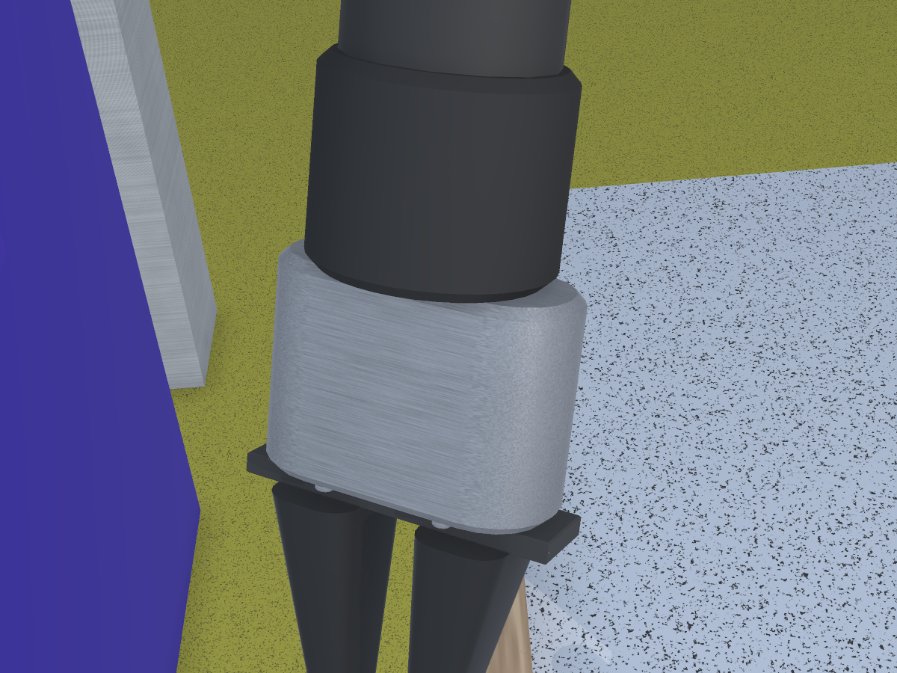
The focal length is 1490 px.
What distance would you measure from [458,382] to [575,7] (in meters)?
2.608

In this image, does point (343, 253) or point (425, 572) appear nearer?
point (343, 253)

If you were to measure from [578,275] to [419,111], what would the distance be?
0.530 m

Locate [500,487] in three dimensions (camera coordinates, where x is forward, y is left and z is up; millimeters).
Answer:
(354, -12, -36)

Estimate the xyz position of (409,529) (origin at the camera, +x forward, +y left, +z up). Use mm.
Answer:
(1793, 47, -233)

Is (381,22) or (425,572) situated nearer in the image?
(381,22)

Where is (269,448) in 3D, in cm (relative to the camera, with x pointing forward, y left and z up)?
(38.5, 4.6, -2.9)

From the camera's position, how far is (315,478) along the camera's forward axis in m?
0.375

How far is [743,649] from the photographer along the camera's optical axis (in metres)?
0.628

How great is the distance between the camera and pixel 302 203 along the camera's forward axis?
2.391 m

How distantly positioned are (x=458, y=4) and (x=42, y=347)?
3.253ft

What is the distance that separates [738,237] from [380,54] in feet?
1.858

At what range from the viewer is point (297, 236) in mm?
2315

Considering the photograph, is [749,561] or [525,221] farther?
[749,561]

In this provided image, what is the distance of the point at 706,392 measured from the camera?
76.0cm

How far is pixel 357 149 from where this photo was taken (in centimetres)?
33.4

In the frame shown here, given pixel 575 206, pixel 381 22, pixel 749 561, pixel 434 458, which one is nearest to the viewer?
pixel 381 22

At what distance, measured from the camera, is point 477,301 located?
0.343 m

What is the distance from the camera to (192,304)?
1.995m

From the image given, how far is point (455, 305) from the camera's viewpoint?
0.346 m

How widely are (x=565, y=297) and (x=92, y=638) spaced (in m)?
1.069

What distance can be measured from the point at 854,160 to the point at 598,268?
1.624 metres

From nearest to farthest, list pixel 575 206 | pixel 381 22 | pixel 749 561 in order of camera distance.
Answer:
pixel 381 22 → pixel 749 561 → pixel 575 206
